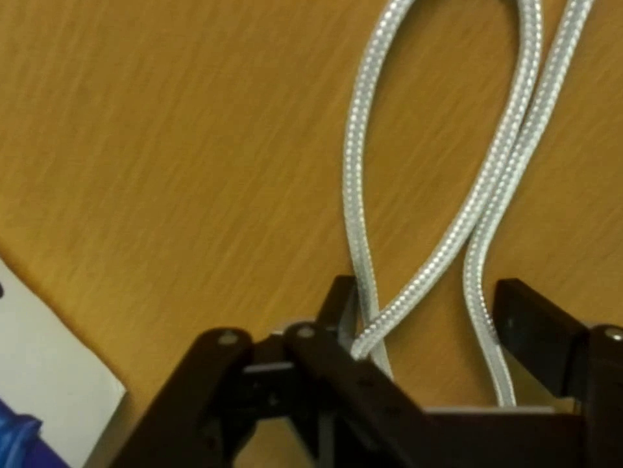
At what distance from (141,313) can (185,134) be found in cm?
6.9

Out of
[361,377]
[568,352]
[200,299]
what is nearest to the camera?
[361,377]

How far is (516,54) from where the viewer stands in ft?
0.44

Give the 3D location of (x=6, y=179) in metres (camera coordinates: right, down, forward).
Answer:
(-0.099, -0.018, 0.162)

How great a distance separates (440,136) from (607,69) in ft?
0.17

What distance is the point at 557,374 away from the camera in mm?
128

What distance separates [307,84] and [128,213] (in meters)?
0.07

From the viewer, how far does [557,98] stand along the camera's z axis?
13.8 centimetres

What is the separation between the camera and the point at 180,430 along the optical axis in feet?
0.29

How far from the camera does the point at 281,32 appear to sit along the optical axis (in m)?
0.14

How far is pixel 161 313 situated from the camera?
0.17m

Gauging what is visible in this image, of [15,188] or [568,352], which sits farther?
[15,188]

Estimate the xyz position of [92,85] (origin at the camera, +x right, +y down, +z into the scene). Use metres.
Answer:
(-0.066, -0.045, 0.148)

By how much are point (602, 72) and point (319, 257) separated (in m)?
0.10

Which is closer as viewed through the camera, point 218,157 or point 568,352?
point 568,352

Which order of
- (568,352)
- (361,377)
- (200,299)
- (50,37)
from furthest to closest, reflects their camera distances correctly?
(200,299), (50,37), (568,352), (361,377)

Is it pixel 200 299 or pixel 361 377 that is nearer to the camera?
pixel 361 377

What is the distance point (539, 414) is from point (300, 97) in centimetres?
10.5

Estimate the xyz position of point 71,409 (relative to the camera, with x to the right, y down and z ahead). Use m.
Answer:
(-0.080, 0.059, 0.164)

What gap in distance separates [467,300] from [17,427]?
146 mm

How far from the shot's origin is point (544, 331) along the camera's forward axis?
0.13 meters

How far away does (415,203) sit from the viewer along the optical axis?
0.501 feet

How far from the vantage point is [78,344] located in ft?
0.59
